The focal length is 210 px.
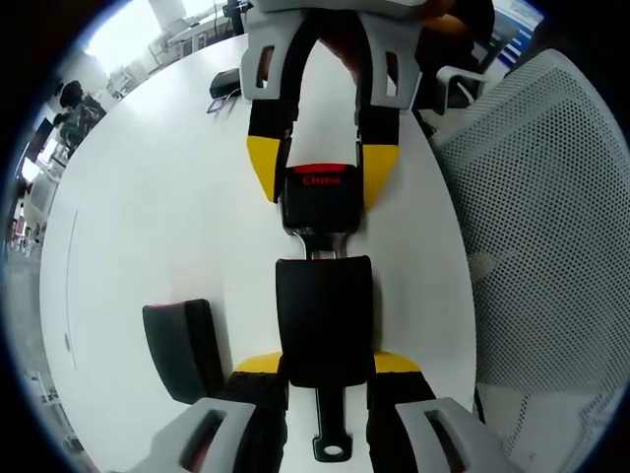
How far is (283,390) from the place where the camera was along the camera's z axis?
0.075 m

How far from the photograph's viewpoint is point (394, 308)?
12.9cm

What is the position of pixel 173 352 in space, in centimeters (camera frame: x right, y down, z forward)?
(-9.7, 6.5, 9.6)

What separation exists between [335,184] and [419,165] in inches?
3.35

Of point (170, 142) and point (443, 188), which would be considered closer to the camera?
point (443, 188)

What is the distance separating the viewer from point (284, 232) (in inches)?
5.14

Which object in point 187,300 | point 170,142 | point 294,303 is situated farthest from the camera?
point 170,142

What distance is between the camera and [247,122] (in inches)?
6.55

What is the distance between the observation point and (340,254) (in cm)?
13.1

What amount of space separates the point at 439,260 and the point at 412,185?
0.061m

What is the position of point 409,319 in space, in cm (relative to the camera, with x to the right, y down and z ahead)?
(5.6, 4.6, 12.7)

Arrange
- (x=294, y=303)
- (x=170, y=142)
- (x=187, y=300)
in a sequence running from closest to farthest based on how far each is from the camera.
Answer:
1. (x=294, y=303)
2. (x=187, y=300)
3. (x=170, y=142)

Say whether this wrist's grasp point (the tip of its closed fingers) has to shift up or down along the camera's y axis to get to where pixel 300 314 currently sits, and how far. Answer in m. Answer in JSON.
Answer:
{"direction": "up", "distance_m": 0.026}

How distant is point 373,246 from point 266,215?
0.078m

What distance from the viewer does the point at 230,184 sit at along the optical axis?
0.494ft

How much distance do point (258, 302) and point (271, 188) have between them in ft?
0.248

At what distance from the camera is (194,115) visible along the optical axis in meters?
0.176

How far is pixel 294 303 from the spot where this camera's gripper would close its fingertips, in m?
0.040

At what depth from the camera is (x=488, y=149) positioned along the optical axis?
4.54 inches

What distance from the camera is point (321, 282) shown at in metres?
0.104

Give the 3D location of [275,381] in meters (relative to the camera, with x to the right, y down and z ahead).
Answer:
(-0.020, 0.053, 0.071)

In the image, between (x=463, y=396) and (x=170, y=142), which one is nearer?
(x=463, y=396)

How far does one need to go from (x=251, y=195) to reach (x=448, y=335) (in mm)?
180

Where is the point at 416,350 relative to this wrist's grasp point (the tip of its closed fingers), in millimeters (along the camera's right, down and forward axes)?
(60, 9, 7)

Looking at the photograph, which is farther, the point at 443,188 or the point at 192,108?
the point at 192,108

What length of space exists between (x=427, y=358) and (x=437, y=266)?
6.6 centimetres

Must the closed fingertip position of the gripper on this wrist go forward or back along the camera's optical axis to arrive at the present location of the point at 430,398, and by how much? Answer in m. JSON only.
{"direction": "back", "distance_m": 0.062}
